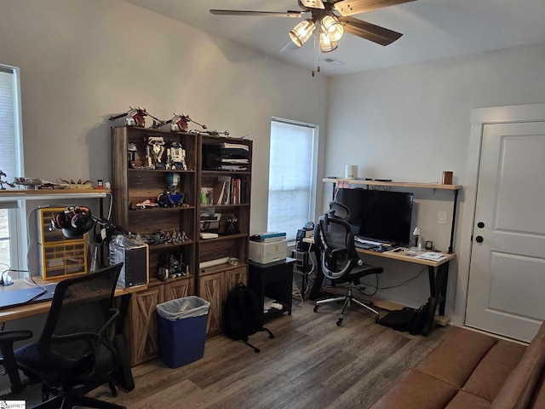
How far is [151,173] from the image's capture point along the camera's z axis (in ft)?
9.86

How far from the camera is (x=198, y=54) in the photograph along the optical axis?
129 inches

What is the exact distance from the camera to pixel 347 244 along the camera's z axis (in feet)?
11.8

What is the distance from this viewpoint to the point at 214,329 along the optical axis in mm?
3256

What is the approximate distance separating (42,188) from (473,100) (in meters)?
3.81

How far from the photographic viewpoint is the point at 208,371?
2.72 meters

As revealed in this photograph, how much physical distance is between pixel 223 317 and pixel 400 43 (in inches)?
119

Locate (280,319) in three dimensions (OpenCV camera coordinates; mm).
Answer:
(83, 1170, 3721)

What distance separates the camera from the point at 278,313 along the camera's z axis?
3729 mm

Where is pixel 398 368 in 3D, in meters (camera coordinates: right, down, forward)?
(1.00, 1.30, 2.89)

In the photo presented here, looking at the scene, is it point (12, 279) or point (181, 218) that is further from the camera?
point (181, 218)

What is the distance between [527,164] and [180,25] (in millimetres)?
3329

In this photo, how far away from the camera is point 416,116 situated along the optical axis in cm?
400

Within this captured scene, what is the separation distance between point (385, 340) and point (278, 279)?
1.14 meters

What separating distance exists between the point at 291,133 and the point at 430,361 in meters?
2.96

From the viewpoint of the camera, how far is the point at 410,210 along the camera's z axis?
150 inches

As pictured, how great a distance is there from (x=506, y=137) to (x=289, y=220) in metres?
2.41

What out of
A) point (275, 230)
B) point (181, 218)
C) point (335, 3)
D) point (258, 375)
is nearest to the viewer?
point (335, 3)

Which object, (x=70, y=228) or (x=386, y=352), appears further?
(x=386, y=352)

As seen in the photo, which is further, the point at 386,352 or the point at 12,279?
the point at 386,352

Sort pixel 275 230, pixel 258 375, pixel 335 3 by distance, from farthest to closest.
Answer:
pixel 275 230 → pixel 258 375 → pixel 335 3

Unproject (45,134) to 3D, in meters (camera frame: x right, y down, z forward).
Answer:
(-1.54, -0.48, 2.48)

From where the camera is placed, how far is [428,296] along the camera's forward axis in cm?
400
